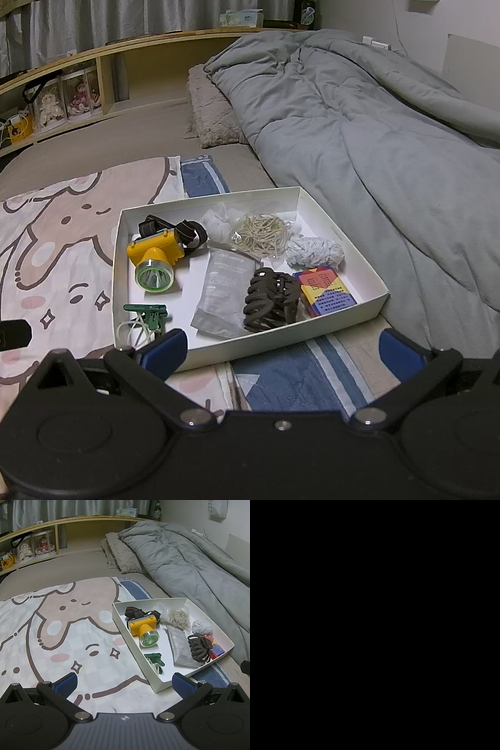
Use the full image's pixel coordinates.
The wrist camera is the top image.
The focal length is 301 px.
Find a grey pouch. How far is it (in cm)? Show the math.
Location: (226, 296)
Endpoints: (202, 290), (245, 301)
Apparent span = √((245 - 202)² + (301 - 290)²) = 44 px
Physical span ≈ 5.3 cm
Distance from the camera = focal length × physical span / apparent span = 301 × 5.3 / 44 = 36.3 cm
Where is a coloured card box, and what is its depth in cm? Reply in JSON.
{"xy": [327, 292], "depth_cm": 37.9}
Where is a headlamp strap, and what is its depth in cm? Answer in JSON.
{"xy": [187, 229], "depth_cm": 39.5}
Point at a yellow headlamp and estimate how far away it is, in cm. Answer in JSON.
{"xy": [155, 259], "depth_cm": 35.1}
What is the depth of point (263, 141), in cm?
63.7
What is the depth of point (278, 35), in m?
0.770
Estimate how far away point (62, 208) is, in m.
0.505
